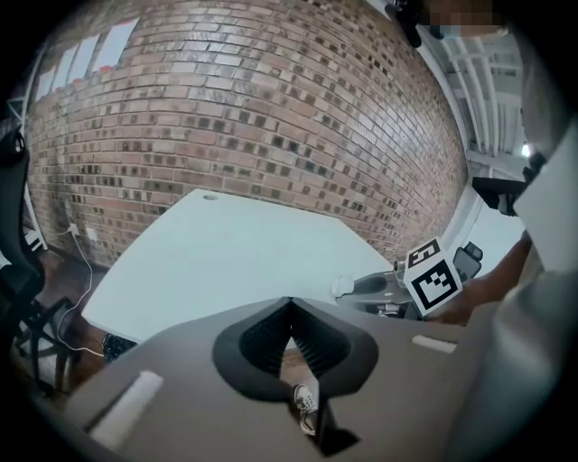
Question: At what distance from the camera does the spot at pixel [257, 180] appear (cm)? No need to be exact.
Answer: 61 centimeters.

Question: Can you estimate how far the spot at pixel [231, 278] is from the spot at pixel [257, 180] (cm)? No need to be exact.
Answer: 51 centimeters.

Question: How much farther from the viewer is the spot at pixel [401, 241] than the spot at pixel [231, 278] (cm)? No need to be exact.
Answer: 105 centimeters.

Question: Of the spot at pixel [278, 337] and the spot at pixel [304, 227], which has the smaller depth?
Answer: The spot at pixel [278, 337].

Question: So how far is the spot at pixel [300, 120] from the spot at pixel [384, 140] (cm)? No need to be exact.
Answer: 57 centimeters.

Question: Give me the depth of the spot at pixel [300, 120]. In cm, please. No need to be exact.
Answer: 52 centimeters.

Question: How far off is the spot at pixel [384, 140] from whoever took this picture (cm)? No need to be exact.
Answer: 66 centimeters.

